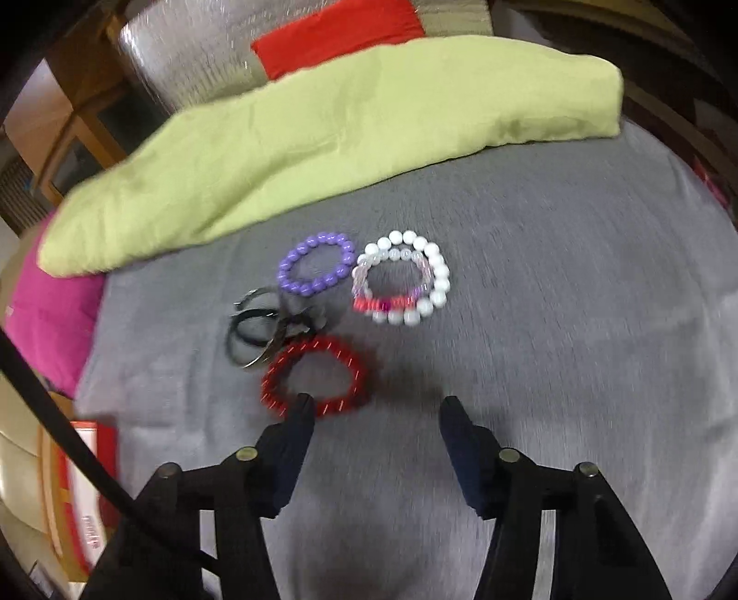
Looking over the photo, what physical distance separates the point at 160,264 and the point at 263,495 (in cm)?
37.5

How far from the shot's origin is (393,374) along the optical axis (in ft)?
0.50

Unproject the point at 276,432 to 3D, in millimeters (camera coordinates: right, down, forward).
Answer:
(-34, 37, 90)

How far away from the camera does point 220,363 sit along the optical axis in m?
0.20

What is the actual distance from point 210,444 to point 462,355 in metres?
0.18

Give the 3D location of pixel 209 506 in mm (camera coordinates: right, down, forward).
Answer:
(-49, 54, 61)

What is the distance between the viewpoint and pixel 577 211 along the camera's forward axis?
0.543ft

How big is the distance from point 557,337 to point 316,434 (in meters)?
0.15

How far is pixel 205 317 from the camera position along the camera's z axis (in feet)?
0.74

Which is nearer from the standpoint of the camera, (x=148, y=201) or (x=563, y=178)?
(x=563, y=178)

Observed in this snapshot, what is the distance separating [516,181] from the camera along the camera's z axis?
19.4cm

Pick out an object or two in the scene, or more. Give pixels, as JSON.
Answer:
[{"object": "red bead bracelet", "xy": [316, 376]}]

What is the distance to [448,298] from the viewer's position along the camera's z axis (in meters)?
0.16

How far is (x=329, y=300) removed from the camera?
0.618 feet

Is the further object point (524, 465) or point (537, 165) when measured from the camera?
point (537, 165)

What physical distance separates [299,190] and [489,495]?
27.5 cm

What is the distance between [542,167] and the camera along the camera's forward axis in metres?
0.20

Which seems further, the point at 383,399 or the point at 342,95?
the point at 342,95
